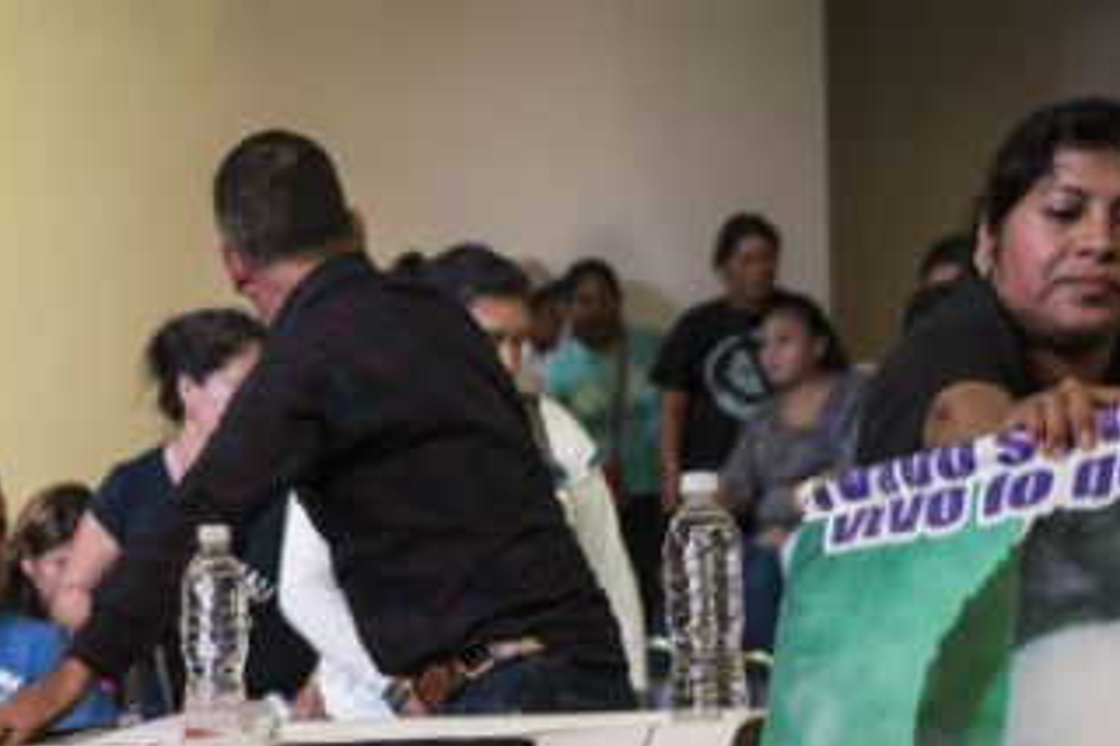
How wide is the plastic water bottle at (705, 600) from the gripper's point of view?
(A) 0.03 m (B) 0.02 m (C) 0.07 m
(C)
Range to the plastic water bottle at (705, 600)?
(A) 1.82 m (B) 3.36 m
(B)
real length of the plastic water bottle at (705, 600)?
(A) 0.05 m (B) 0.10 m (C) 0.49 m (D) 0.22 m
(D)
